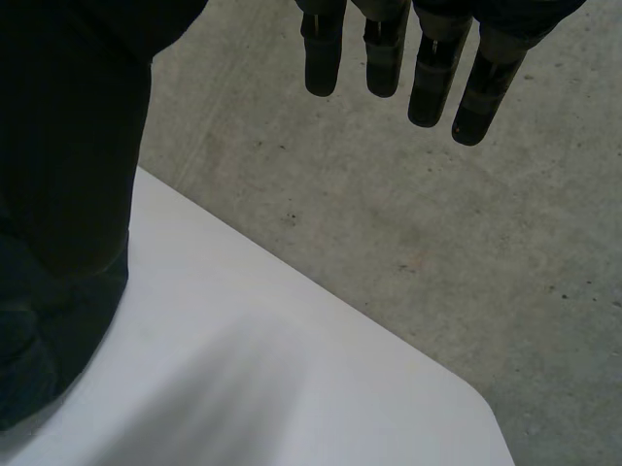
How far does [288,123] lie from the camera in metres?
0.63

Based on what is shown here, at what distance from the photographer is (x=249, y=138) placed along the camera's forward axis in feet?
2.12

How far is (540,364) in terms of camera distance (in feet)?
2.04

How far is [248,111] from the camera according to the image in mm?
636

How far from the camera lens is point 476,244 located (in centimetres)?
60.7

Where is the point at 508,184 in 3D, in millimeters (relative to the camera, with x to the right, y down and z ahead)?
(306, -69, 580)

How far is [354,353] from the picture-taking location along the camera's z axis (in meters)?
0.56

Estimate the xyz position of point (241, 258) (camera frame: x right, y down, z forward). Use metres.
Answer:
(-0.104, 0.045, 0.604)

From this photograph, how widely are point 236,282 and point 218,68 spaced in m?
0.36

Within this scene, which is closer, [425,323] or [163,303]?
[163,303]

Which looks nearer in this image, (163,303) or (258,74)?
(163,303)

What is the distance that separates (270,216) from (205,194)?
0.12 m

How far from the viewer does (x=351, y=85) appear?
59.7cm

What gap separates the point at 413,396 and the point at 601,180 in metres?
0.42

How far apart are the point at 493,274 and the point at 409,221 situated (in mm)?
157

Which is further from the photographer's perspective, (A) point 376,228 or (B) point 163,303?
(A) point 376,228

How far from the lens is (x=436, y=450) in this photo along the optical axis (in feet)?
1.54

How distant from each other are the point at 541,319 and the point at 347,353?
326 millimetres

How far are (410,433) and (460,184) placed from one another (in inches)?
14.26

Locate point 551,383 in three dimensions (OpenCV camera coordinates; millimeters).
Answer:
(402, 255, 625)

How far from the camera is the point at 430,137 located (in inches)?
23.19
